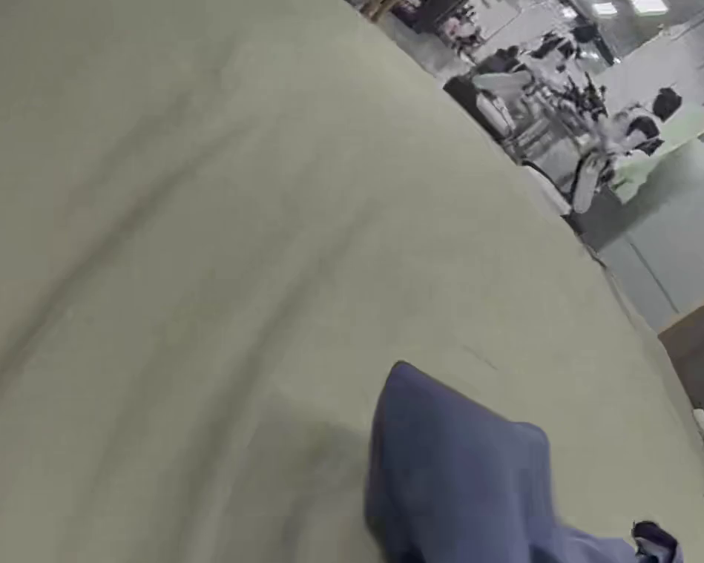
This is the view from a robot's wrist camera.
1. Is point <673, 438> in front of point <691, 363>, as seen from the camera?
Yes.
2. Camera distance of point <197, 95>? Give it in inches. Round it. Leave out the unit.
9
3. Find the distance between point <691, 363> and point <176, 136>. Give it in inches. Round it. Leave out the unit.
51
4. Compute the depth of point <699, 196> in camera coordinates. Give it in inches. Round it. Leave out the unit.
95
5. In this picture, how far from the camera is point <176, 136>? Give it in inches. Round it. Leave out the unit.
7
6. Work out how far point <576, 448> is from the camera's viewpoint. Give it in inches. Round it. Leave out the unit.
9
